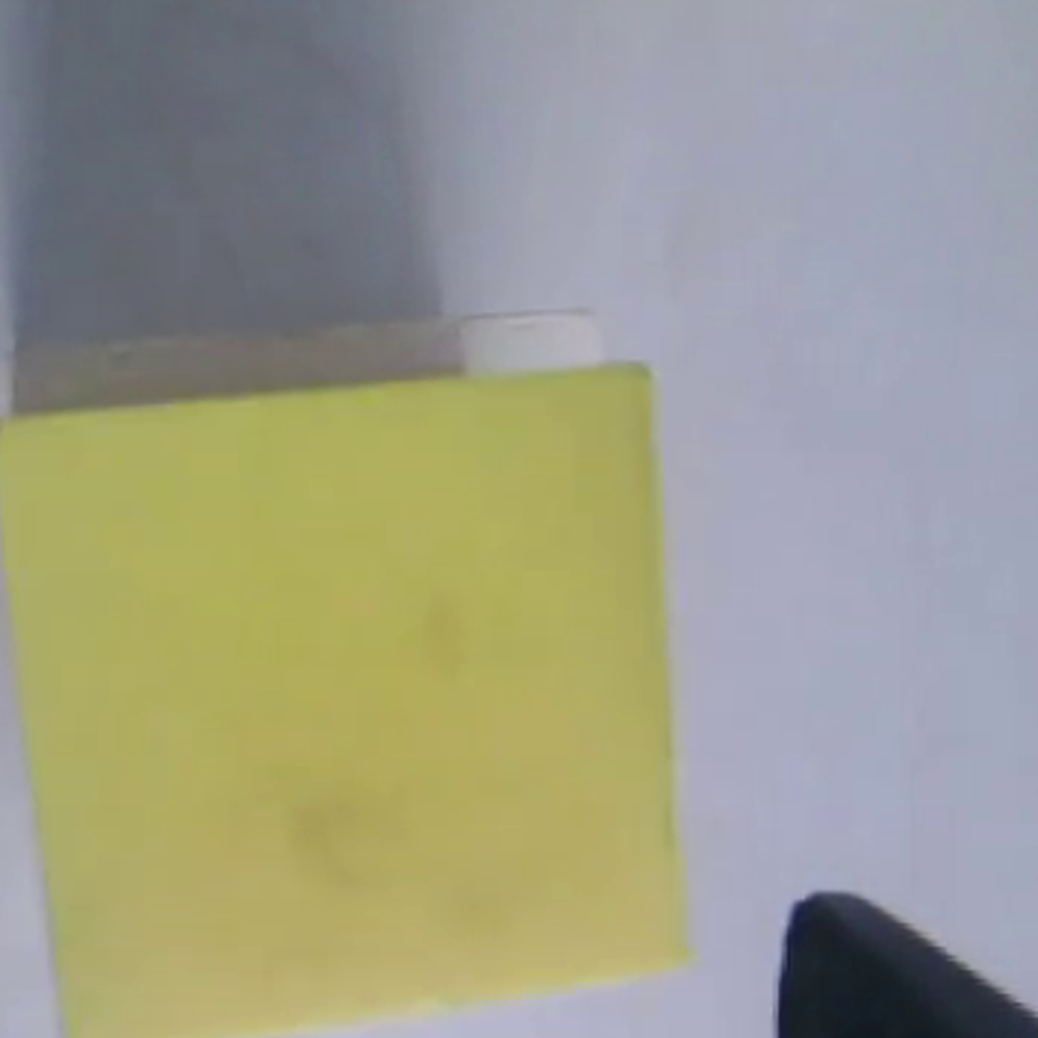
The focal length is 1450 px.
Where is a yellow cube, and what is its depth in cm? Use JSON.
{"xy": [343, 632], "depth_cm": 13.1}
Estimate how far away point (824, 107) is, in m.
0.281
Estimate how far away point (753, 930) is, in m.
0.297
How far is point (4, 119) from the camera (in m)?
0.257
